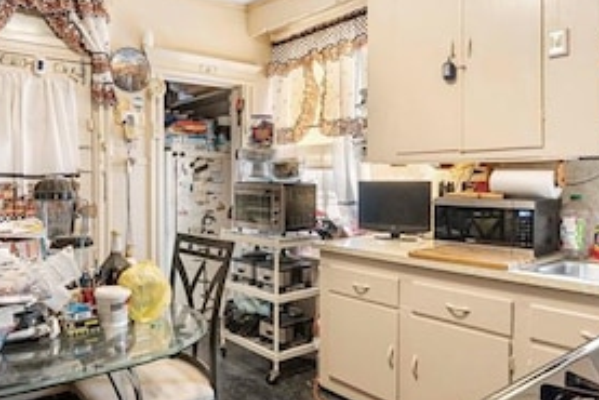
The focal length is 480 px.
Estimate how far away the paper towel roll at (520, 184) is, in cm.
231.2
